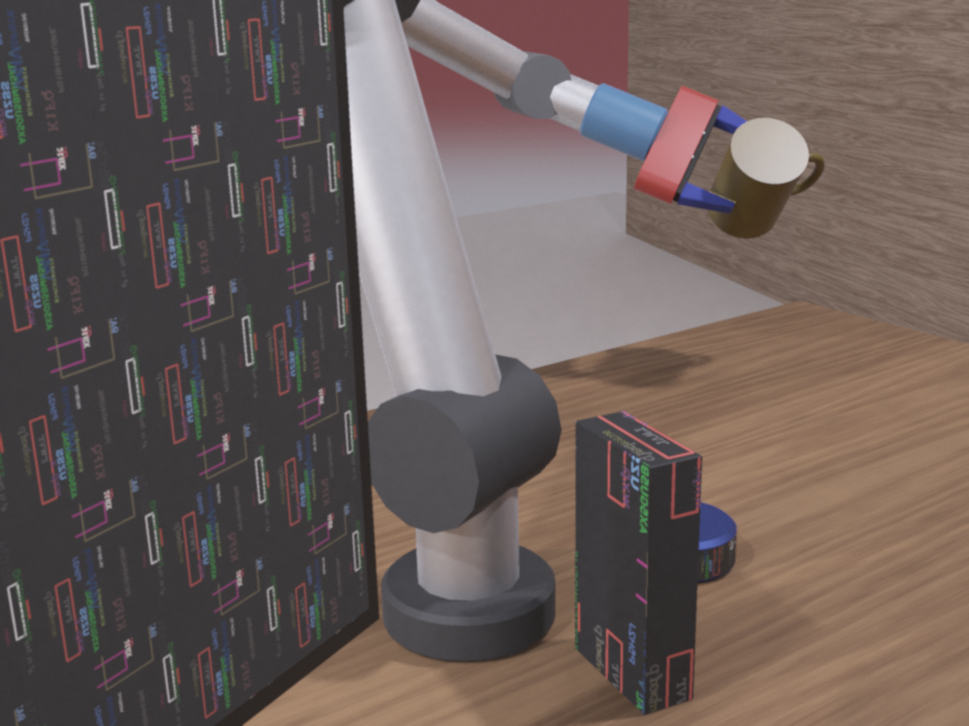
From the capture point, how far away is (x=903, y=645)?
807 millimetres

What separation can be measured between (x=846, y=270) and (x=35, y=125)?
13.372 ft

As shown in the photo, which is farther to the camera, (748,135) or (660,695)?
(748,135)

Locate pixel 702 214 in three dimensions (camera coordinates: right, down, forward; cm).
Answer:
(95.4, -65.0, 514.9)

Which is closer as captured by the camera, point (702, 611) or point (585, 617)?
point (585, 617)

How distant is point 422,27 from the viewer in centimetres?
115.5

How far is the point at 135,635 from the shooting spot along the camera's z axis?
0.47m

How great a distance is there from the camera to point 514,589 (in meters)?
0.82

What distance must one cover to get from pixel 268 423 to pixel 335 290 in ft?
0.23

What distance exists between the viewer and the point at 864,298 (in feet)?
13.51

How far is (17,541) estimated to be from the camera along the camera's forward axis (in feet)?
1.34

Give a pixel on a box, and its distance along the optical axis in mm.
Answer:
[637,557], 714 mm

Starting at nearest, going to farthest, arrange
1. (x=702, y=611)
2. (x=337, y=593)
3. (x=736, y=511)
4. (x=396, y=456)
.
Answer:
(x=337, y=593) < (x=396, y=456) < (x=702, y=611) < (x=736, y=511)

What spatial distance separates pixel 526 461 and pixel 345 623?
0.24m

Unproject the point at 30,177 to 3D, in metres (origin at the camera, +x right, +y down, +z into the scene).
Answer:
(-0.152, -0.062, 0.393)

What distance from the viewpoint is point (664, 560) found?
27.92 inches

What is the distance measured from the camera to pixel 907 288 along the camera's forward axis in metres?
3.89

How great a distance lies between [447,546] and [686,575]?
0.17m
